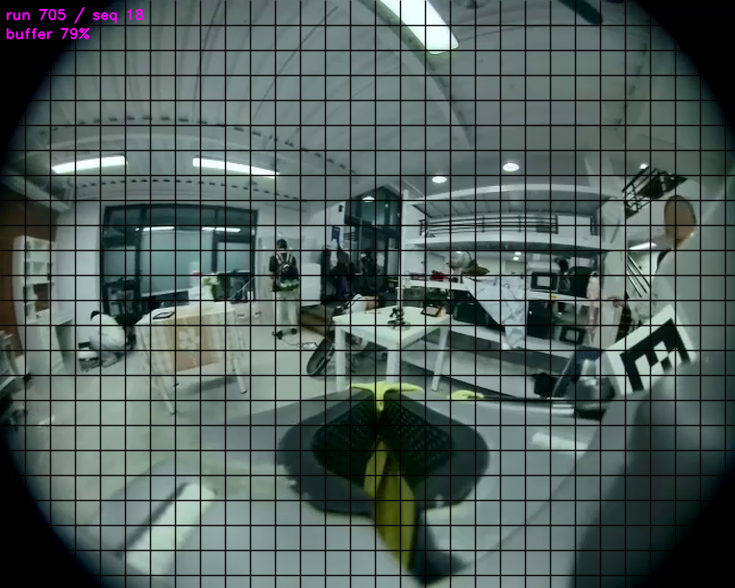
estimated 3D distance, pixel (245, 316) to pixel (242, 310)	0.13 m
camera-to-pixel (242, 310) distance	3.15 m
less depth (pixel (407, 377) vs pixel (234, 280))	pixel (407, 377)
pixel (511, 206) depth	1.31 m
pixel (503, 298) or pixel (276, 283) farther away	pixel (276, 283)
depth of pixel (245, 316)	3.18 m
